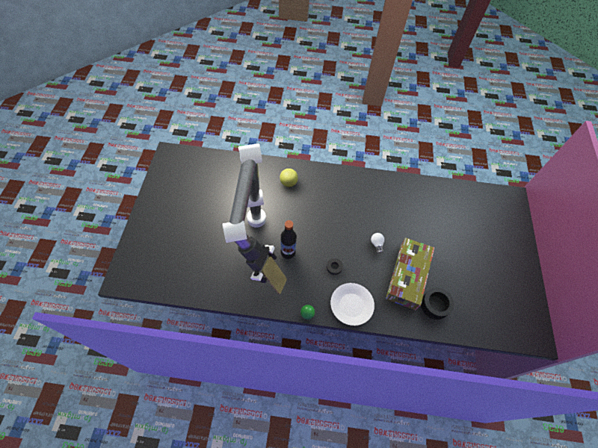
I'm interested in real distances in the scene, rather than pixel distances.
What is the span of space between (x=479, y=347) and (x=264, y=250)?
85.7 cm

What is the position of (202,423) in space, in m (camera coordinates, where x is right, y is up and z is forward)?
(-0.455, -0.947, 1.861)

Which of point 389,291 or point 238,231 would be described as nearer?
point 238,231

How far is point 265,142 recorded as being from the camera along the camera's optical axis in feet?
8.936

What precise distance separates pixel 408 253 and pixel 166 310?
1.335 m

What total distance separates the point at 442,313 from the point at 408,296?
0.134 metres

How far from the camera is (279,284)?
4.565 ft

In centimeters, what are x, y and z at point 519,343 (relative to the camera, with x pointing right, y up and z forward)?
(80.3, -43.5, 143.3)

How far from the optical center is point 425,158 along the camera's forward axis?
2.705 meters

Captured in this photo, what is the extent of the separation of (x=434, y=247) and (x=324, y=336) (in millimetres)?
806

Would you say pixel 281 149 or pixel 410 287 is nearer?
pixel 410 287

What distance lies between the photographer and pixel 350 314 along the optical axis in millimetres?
1459

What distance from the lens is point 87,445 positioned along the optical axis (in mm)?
1801

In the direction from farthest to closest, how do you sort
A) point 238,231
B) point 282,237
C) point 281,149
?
point 281,149, point 282,237, point 238,231

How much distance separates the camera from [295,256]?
1.573m

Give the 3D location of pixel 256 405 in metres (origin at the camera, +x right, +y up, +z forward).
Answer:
(-0.209, -0.883, 1.907)

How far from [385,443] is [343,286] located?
902 mm

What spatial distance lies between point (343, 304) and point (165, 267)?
2.300 feet

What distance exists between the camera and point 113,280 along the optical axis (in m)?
1.497

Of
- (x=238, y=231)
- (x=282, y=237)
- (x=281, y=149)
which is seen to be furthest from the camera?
(x=281, y=149)

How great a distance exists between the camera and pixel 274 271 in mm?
1365

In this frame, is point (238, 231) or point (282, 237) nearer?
point (238, 231)

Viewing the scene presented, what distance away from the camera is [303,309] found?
1419 mm
